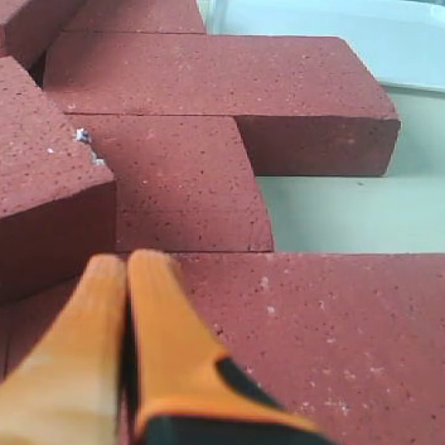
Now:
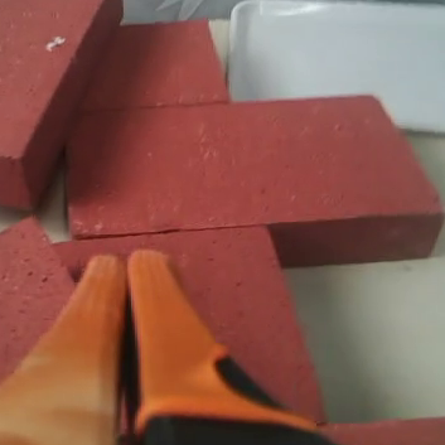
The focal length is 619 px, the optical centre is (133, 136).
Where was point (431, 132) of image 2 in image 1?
[392, 88]
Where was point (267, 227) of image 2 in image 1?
[234, 117]
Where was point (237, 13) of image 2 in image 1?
out of view
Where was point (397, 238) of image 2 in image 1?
[356, 146]
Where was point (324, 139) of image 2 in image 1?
[291, 63]
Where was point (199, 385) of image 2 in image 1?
on the gripper
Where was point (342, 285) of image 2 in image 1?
[302, 190]
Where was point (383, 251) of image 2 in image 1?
[343, 162]
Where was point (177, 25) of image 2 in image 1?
out of view
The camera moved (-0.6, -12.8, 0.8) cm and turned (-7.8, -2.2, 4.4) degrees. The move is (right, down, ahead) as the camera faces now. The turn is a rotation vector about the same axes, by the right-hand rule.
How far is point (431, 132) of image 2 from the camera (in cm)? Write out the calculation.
Same point in image 1: (392, 88)
Lens distortion: small
With the camera's turn undone = (392, 88) rotated by (7.8, 2.2, -4.4) degrees = (419, -21)
Shift in y = -21 - 132 = -153 px
Pixels from centre = -21 - 136 = -157 px
Depth = (focal length * move down - pixels from centre * move ahead) / shift = (619 * (-12.8) - (-157) * 0.8) / (-153) = (-7923.2 - (-125.6)) / (-153) = -7797.6 / (-153) = 51.0 cm
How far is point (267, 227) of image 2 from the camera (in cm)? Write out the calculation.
Same point in image 1: (234, 117)
Lens distortion: small
With the camera's turn undone = (234, 117) rotated by (7.8, 2.2, -4.4) degrees = (255, 23)
Shift in y = 23 - 227 = -204 px
Pixels from centre = 23 - 136 = -113 px
Depth = (focal length * move down - pixels from centre * move ahead) / shift = (619 * (-12.8) - (-113) * 0.8) / (-204) = (-7923.2 - (-90.4)) / (-204) = -7832.8 / (-204) = 38.4 cm
